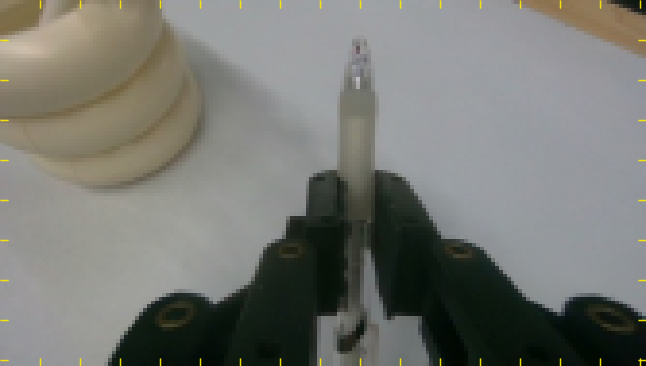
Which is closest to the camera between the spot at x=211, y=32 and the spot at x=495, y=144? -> the spot at x=495, y=144
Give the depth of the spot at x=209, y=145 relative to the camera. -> 214 millimeters
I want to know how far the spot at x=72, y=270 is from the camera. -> 175 millimeters
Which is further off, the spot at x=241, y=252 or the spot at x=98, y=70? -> the spot at x=241, y=252
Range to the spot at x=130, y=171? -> 183 millimeters
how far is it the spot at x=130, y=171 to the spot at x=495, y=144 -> 228 millimeters
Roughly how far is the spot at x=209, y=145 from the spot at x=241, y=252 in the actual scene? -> 75 millimeters
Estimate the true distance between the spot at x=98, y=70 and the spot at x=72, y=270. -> 110 millimeters
